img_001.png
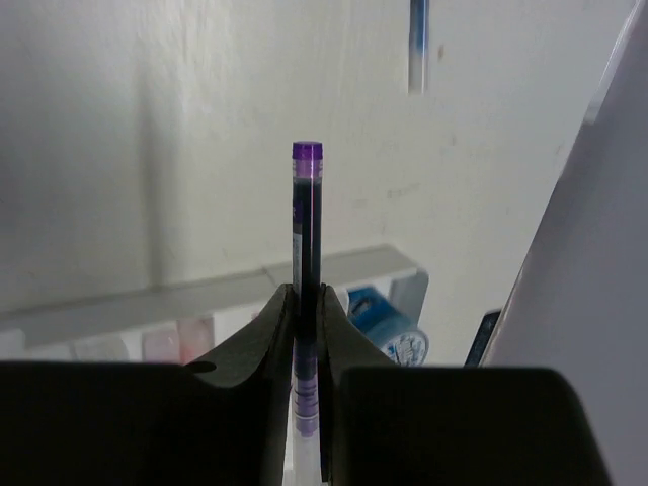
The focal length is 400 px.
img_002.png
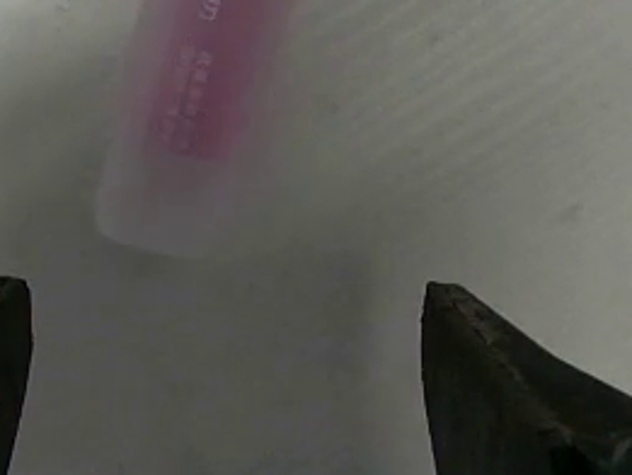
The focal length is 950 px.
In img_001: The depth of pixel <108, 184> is 0.228 metres.
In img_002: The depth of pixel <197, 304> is 0.182 metres.
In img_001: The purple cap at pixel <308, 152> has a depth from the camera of 0.124 metres.
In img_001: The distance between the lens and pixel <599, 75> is 0.395 metres.
